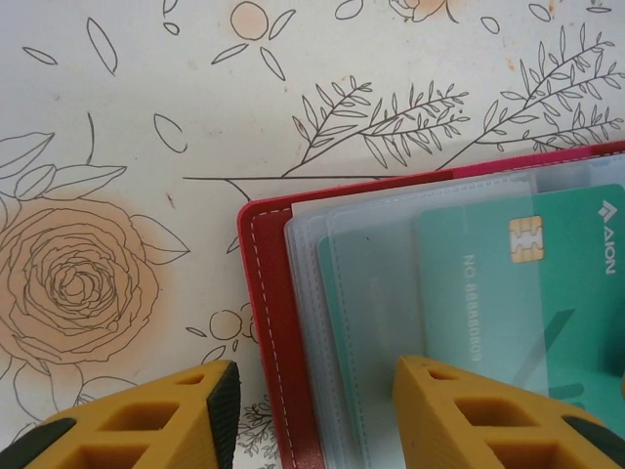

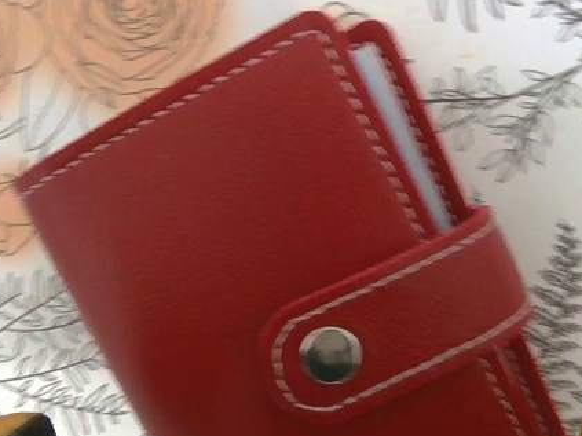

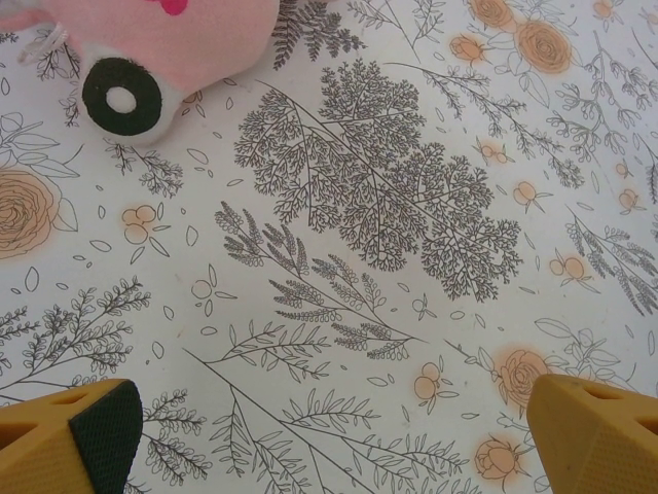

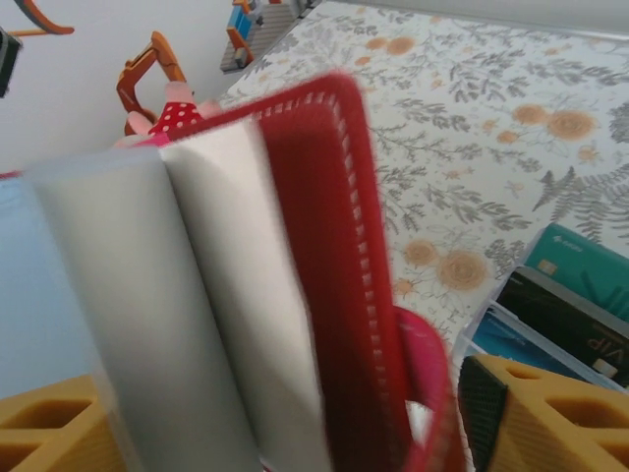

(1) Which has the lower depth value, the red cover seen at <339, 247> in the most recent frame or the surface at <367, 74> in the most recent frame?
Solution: The closer one is the red cover seen at <339, 247> in the most recent frame.
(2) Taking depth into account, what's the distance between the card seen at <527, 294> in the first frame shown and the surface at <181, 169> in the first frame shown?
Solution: The distance is about 92 mm.
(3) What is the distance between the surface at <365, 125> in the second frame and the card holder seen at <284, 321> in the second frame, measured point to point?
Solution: My estimate is 35 mm.
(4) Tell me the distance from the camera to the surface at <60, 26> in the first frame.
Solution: 88 mm from the camera.
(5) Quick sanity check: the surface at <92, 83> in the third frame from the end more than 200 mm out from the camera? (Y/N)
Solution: N
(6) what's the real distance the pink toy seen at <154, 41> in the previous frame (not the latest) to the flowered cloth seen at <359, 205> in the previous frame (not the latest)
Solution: 109 mm
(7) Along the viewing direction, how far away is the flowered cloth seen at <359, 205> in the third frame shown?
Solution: Roughly 198 mm.
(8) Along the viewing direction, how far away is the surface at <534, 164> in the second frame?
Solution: About 105 mm.
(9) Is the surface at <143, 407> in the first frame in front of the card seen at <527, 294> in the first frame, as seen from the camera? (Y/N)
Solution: Y
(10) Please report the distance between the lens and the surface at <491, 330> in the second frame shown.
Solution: 87 mm, roughly.
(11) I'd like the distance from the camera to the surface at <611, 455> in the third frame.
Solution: 67 mm from the camera.
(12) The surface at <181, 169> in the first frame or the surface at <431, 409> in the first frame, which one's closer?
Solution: The closer one is the surface at <431, 409> in the first frame.
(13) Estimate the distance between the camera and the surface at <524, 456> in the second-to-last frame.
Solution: Around 183 mm.
